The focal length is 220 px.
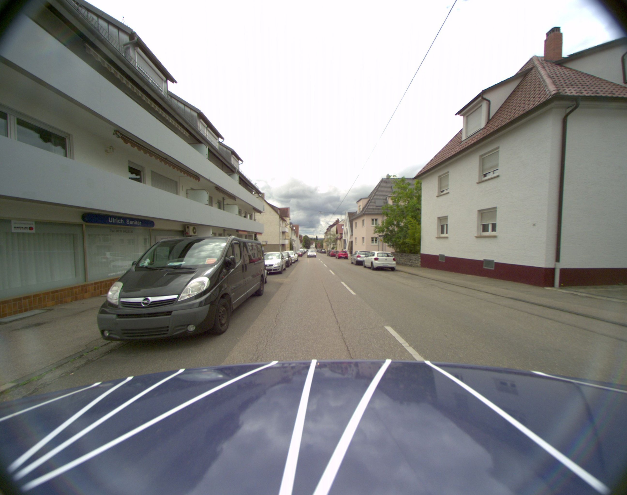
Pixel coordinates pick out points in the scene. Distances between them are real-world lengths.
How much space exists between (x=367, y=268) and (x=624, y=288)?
12.8 meters

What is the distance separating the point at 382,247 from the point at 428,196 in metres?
18.2

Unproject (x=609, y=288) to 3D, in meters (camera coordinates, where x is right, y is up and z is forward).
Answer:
(11.36, -1.49, 8.49)

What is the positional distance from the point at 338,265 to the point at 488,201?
536 inches

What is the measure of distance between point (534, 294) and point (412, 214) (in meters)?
12.3

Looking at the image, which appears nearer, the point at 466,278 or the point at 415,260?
the point at 466,278

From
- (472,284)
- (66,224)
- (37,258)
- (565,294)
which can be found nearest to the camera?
(37,258)

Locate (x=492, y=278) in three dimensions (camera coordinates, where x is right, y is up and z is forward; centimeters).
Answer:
(879, -141, 1087)

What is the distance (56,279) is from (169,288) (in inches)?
242

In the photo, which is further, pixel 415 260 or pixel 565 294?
pixel 415 260

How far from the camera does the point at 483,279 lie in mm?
11300

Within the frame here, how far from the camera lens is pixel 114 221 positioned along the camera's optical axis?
26.8ft

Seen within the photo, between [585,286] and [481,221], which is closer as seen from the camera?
[585,286]

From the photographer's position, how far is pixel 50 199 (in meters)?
5.09

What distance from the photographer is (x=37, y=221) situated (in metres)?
5.98

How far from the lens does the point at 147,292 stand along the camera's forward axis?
11.8ft

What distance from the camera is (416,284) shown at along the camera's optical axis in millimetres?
10654

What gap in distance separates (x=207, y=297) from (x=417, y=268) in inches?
712

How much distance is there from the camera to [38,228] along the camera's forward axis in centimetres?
598

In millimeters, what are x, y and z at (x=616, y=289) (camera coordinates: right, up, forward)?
(11511, -1492, 8383)

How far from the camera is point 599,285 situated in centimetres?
849

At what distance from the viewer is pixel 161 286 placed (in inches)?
146

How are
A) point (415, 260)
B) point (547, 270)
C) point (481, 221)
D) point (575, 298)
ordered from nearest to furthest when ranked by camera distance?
1. point (575, 298)
2. point (547, 270)
3. point (481, 221)
4. point (415, 260)
